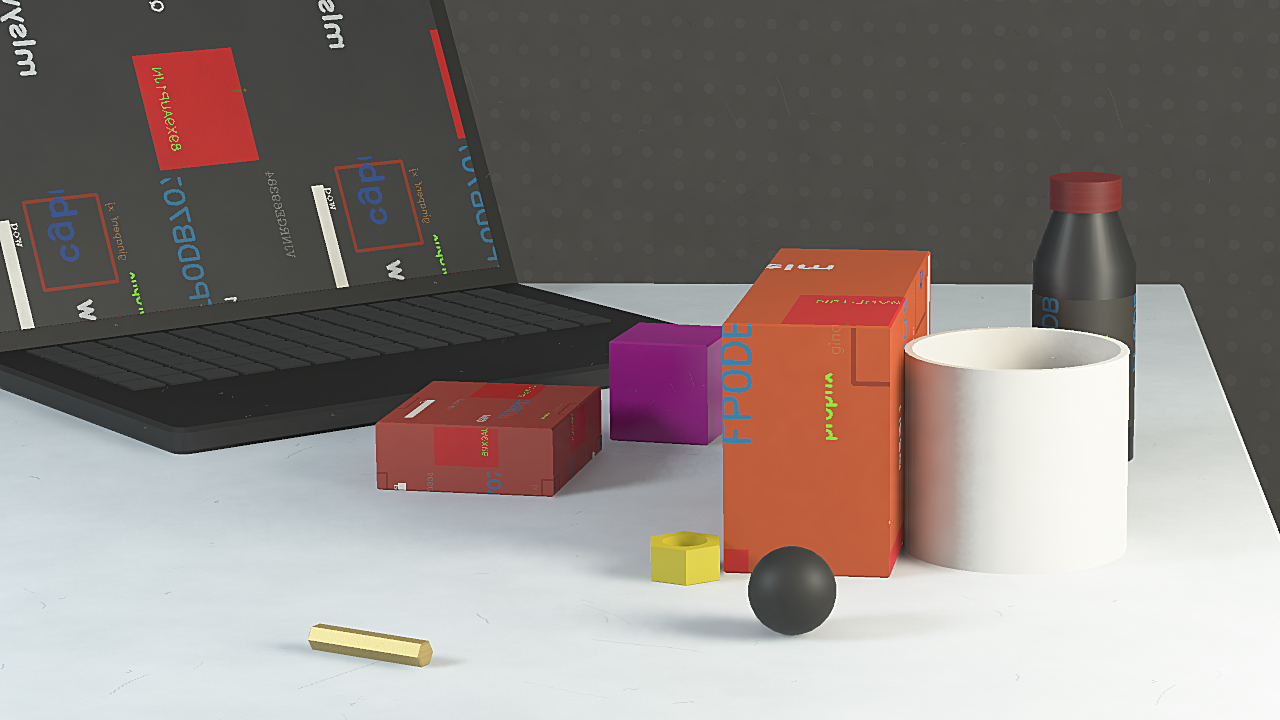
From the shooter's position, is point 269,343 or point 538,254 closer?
point 269,343

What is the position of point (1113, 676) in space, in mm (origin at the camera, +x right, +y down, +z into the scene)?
(160, 107, 1238)

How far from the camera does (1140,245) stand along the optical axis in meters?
3.82

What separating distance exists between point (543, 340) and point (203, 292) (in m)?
0.18

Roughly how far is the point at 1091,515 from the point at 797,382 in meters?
0.12

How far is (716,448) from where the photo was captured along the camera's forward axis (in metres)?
1.58

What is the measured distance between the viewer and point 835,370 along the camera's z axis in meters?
1.35

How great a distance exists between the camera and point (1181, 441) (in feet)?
5.20

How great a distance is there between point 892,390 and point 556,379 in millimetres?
352

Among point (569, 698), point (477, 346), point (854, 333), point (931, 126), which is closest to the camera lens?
point (569, 698)

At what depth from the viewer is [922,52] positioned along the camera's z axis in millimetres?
3860

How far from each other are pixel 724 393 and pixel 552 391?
21.4cm

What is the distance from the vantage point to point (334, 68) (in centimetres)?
189.2

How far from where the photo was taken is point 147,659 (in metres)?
1.27

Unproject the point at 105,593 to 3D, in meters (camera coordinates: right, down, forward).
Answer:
(-0.199, 0.087, 1.359)

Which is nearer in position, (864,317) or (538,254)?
(864,317)

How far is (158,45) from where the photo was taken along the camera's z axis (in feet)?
6.04
